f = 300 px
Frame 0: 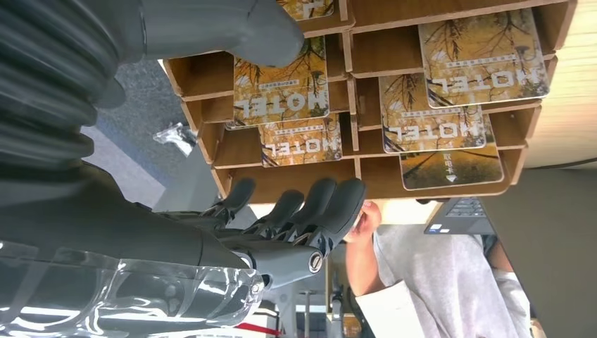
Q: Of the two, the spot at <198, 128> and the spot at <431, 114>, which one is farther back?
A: Of the two, the spot at <198, 128> and the spot at <431, 114>, the farther is the spot at <198, 128>.
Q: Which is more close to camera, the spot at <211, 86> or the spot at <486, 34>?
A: Between the spot at <211, 86> and the spot at <486, 34>, the one more in the foreground is the spot at <486, 34>.
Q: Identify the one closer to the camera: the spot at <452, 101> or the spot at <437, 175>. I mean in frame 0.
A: Between the spot at <452, 101> and the spot at <437, 175>, the one more in the foreground is the spot at <452, 101>.
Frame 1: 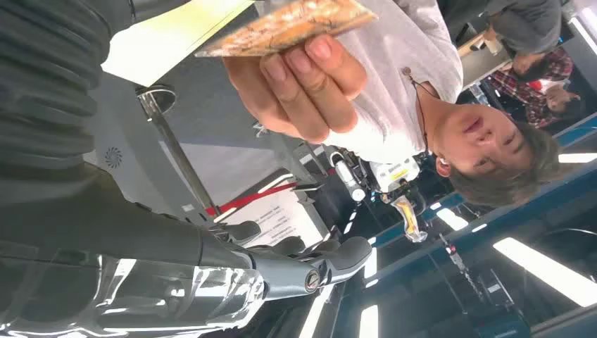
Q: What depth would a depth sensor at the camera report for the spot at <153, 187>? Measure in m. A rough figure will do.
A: The camera is separated from the spot at <153, 187> by 1.36 m.
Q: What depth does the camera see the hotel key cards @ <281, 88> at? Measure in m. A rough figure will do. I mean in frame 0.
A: The distance from the camera to the hotel key cards @ <281, 88> comes out to 0.16 m.
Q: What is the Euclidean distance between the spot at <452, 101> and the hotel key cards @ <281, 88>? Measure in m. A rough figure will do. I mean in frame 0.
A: As the crow flies, the spot at <452, 101> to the hotel key cards @ <281, 88> is 0.08 m.
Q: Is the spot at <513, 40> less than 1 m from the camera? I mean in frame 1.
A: No
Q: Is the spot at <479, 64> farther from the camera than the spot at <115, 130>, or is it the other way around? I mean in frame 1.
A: For the spot at <479, 64> versus the spot at <115, 130>, the deeper object is the spot at <479, 64>.
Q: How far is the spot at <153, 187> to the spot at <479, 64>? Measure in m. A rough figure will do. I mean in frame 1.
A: The direct distance between the spot at <153, 187> and the spot at <479, 64> works out to 2.69 m.
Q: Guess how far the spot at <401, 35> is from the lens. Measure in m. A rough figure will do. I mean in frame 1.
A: Along the camera's viewing axis, the spot at <401, 35> is 0.66 m out.
